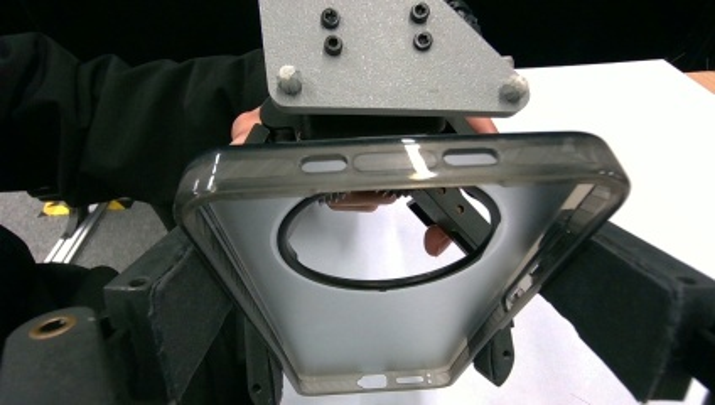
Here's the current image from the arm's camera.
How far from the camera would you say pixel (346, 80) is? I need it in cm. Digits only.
8.6
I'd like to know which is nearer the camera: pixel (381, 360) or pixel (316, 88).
pixel (316, 88)
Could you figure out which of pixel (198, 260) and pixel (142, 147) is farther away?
pixel (142, 147)
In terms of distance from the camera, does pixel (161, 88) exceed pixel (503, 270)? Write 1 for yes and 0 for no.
1
